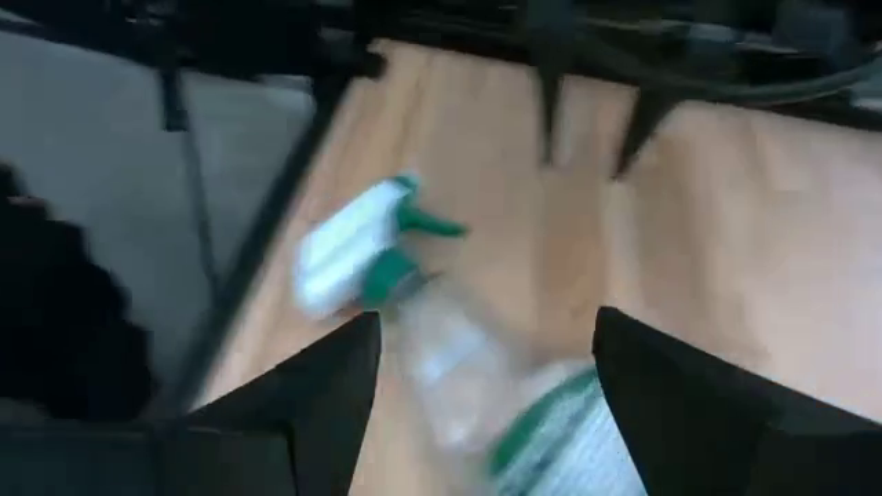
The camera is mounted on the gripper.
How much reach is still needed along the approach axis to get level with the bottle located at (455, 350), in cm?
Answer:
About 9 centimetres along the axis.
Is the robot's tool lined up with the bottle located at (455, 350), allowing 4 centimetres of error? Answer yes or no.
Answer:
no
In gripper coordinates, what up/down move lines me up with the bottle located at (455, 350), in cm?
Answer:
It's 7 centimetres down in the gripper's frame.
